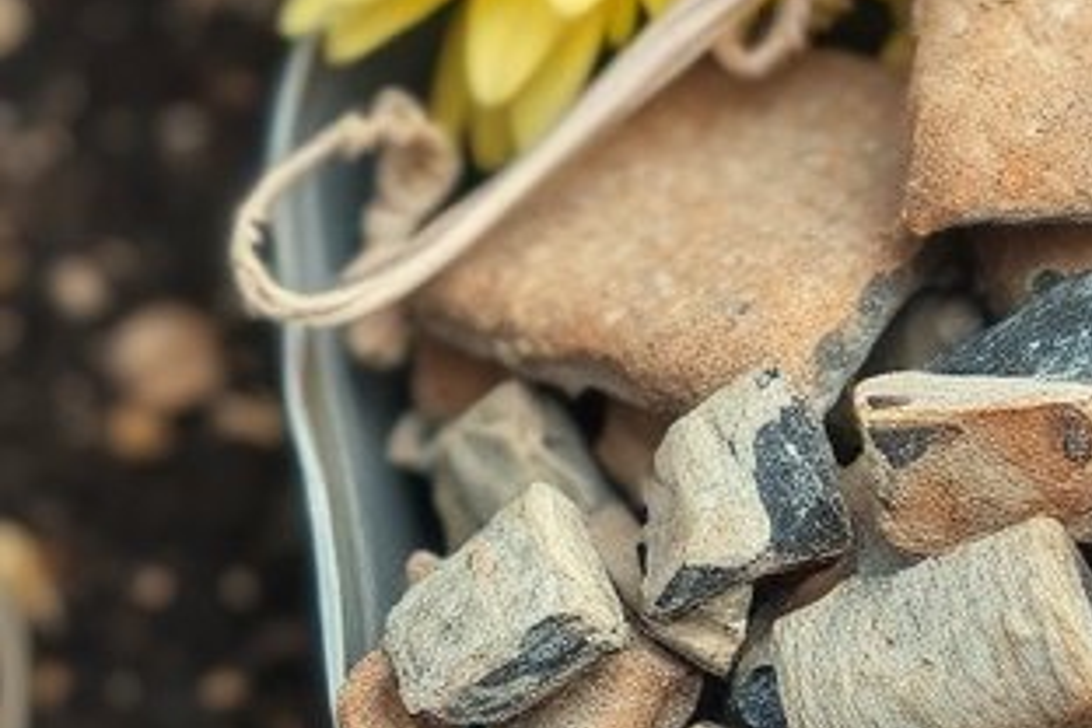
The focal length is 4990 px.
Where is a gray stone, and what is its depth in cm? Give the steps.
Position in the image: (509, 614)
Endpoints: (411, 705), (589, 537)
Apparent span = sqrt((589 - 411)**2 + (705 - 537)**2) = 245 px
Real span ~ 3.3 cm
Depth = focal length * real span / apparent span = 4990 * 3.3 / 245 = 67.2 cm
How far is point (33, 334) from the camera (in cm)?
89.6
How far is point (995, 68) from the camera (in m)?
0.705
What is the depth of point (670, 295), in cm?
71.4
